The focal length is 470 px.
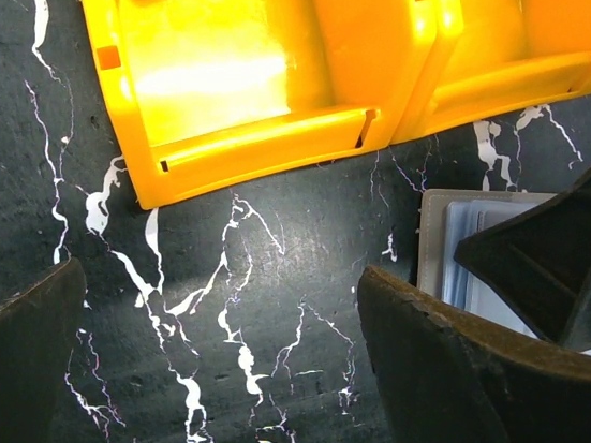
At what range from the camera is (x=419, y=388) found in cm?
10.9

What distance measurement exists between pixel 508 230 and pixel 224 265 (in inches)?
5.38

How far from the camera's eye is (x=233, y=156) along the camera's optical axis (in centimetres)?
19.2

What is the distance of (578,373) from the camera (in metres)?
0.070

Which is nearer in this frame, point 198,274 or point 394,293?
point 394,293

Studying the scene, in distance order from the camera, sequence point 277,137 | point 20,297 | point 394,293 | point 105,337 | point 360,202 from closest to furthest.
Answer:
point 20,297, point 394,293, point 277,137, point 105,337, point 360,202

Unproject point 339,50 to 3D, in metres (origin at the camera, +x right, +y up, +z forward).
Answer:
(0.020, 0.081, 0.225)

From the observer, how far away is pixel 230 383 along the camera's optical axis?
0.820 feet

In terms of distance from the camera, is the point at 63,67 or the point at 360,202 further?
the point at 360,202

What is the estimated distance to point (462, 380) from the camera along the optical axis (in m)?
0.090

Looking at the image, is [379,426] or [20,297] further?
[379,426]

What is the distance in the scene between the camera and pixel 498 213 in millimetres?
274

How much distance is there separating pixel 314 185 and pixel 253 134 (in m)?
0.068

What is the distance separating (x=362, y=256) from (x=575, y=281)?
0.098 metres

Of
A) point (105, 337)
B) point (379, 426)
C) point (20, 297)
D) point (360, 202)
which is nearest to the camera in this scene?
point (20, 297)

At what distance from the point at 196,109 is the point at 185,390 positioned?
147 millimetres

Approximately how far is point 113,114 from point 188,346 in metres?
0.139

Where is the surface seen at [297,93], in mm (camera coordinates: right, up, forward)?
(0, 65, 238)

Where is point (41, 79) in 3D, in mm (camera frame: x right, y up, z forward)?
(-119, 67, 200)

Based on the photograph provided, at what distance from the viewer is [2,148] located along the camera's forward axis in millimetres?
198

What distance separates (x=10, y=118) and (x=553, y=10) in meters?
0.280

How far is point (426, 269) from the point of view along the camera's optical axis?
0.273m

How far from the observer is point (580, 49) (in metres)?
0.254
